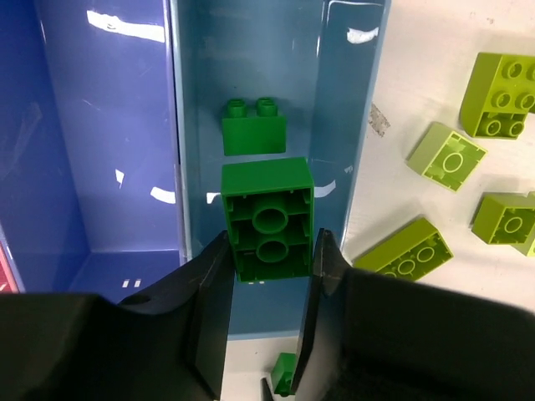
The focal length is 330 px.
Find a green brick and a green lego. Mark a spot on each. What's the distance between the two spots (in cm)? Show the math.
Green brick: at (445, 158), depth ≈ 20.2 cm
Green lego: at (268, 194), depth ≈ 12.1 cm
Difference in the image plane ≈ 11.2 cm
Depth difference = 20.2 − 12.1 = 8.1 cm
Straight-line distance = √(difference in the image plane² + depth difference²) = √(11.2² + 8.1²) = 13.8 cm
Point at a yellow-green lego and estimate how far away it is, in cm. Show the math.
Location: (504, 220)
Opposite edges: (503, 194), (503, 243)
Size in pixels = 243 − 194 = 49 px
Real size ≈ 3.6 cm
Depth = focal length × real size ÷ size in pixels = 330 × 3.6 ÷ 49 = 24.2 cm
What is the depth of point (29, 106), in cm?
15.2
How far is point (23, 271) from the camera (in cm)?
14.9
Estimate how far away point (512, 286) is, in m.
0.29
